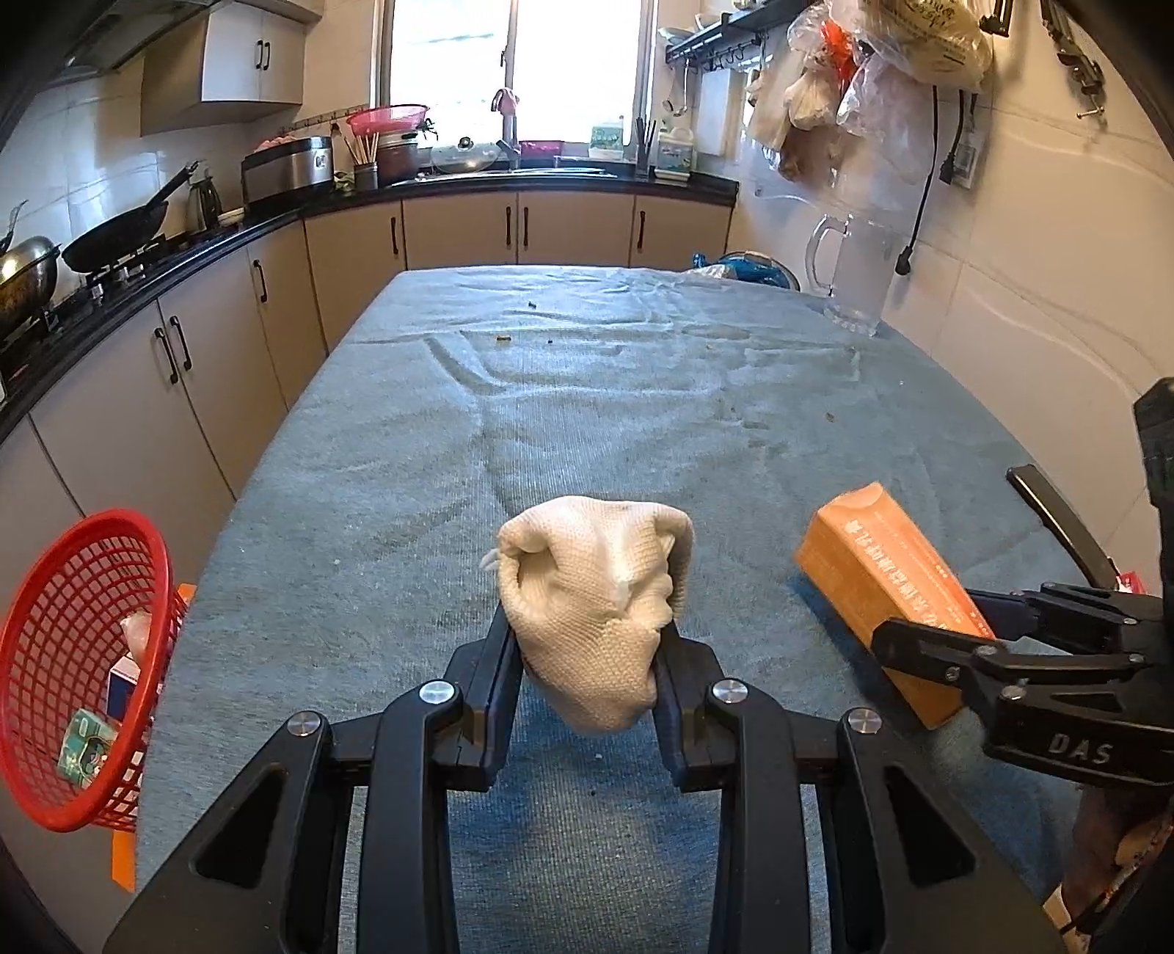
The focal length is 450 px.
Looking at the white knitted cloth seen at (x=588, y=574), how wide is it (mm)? Approx. 35 millimetres
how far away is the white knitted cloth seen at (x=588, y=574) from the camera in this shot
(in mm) Approx. 86 millimetres
